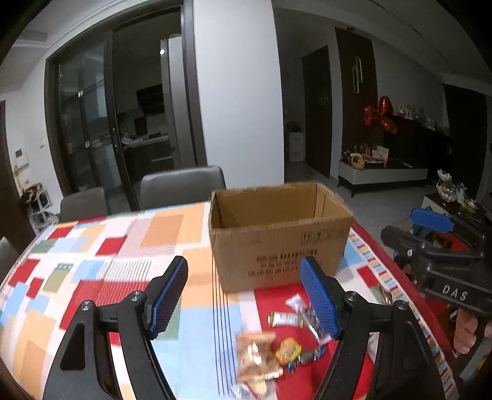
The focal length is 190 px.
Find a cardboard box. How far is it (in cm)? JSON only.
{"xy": [262, 231], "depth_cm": 26.1}
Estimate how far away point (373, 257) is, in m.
0.365
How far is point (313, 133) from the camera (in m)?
2.946
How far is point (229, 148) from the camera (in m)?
1.341
